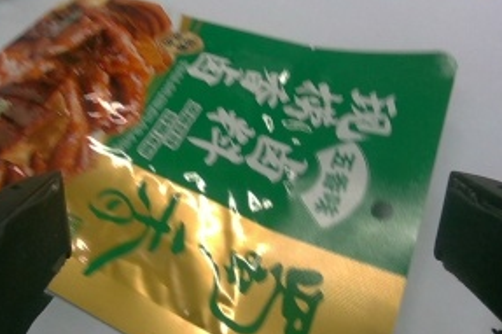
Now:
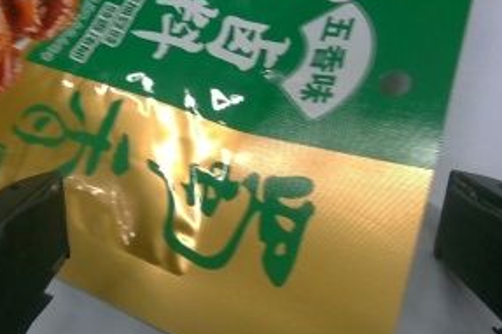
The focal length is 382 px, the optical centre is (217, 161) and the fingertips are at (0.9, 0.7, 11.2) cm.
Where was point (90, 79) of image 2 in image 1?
[154, 173]
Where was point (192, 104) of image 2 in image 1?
[234, 204]
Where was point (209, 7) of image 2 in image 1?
[247, 127]
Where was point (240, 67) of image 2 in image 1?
[270, 179]
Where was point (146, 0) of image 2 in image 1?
[199, 114]
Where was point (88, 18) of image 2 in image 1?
[152, 121]
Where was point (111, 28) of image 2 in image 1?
[170, 132]
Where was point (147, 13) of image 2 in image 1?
[200, 125]
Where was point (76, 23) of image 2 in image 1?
[142, 124]
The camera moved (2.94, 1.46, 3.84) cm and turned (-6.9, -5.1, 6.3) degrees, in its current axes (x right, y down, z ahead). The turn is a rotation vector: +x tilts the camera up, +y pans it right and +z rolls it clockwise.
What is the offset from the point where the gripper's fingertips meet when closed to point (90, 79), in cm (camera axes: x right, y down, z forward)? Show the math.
Same point in image 1: (154, 173)
Lens distortion: small
Corrected for the turn = (154, 173) rotated by (6.9, 5.1, -6.3) degrees = (188, 132)
Parallax in x = 188 - 90 = 98 px
Pixels from centre = 188 - 217 = -29 px
Depth = (focal length · move right - pixels from centre · move ahead) / parallax = (382 · 2.94 - (-29) · 3.84) / 98 = (1123.08 - (-111.36)) / 98 = 1234.44 / 98 = 12.6 cm
Right of the camera = (x - centre x) · depth / focal length = (90 - 217) · 12.6 / 382 = -4.2 cm
Down from the camera = (y - centre y) · depth / focal length = (79 - 161) · 12.6 / 382 = -2.7 cm
From the fingertips = (right, down, depth) - fingertips = (-4.2, -2.7, 12.6) - (0.9, 0.7, 11.2) = (-5.1, -3.4, 1.4) cm
If I closed now, would that point be between the fingertips? no
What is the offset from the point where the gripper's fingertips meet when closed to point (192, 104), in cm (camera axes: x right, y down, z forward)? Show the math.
Same point in image 1: (234, 204)
Lens distortion: small
Corrected for the turn = (234, 204) rotated by (6.9, 5.1, -6.3) degrees = (270, 154)
Parallax in x = 270 - 192 = 78 px
Pixels from centre = 270 - 217 = 53 px
Depth = (focal length · move right - pixels from centre · move ahead) / parallax = (382 · 2.94 - 53 · 3.84) / 78 = (1123.08 - 203.52) / 78 = 919.56 / 78 = 11.8 cm
Right of the camera = (x - centre x) · depth / focal length = (192 - 217) · 11.8 / 382 = -0.8 cm
Down from the camera = (y - centre y) · depth / focal length = (104 - 161) · 11.8 / 382 = -1.8 cm
From the fingertips = (right, down, depth) - fingertips = (-0.8, -1.8, 11.8) - (0.9, 0.7, 11.2) = (-1.7, -2.5, 0.6) cm
If I closed now, would that point be between the fingertips? no
